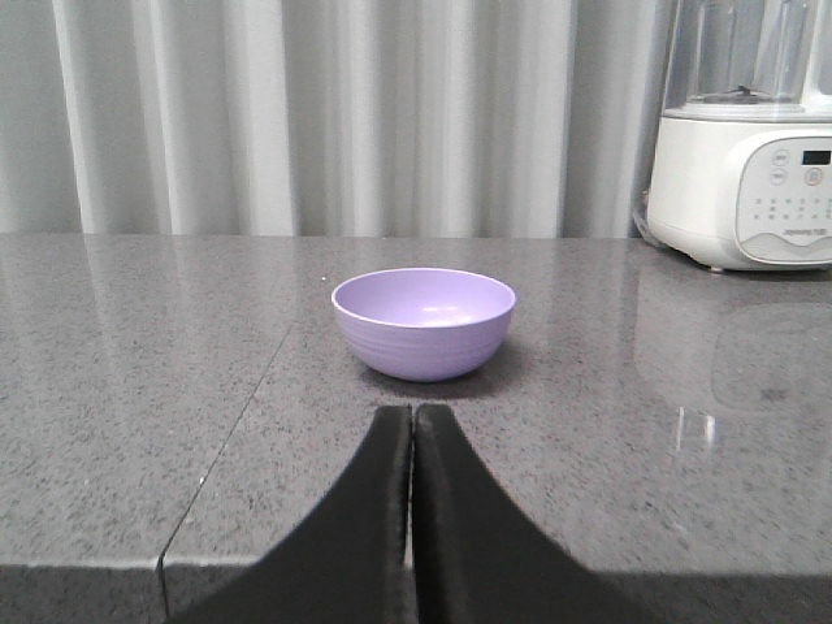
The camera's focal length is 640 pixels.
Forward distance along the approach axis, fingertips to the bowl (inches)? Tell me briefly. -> Something like 10.5 inches.
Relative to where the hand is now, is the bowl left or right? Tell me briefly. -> Right!
